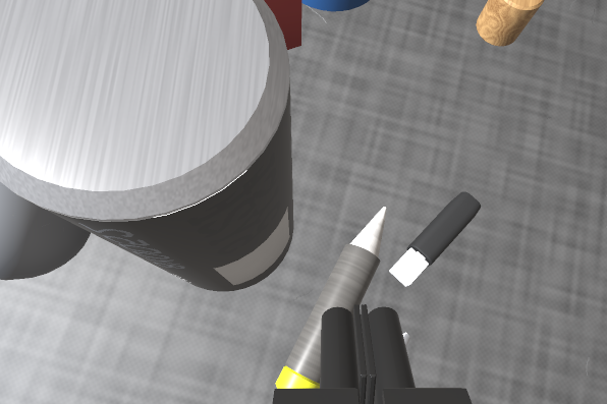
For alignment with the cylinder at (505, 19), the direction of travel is right.
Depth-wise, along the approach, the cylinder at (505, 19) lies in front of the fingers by 6.0in.
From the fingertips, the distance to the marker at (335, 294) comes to 1.7in.
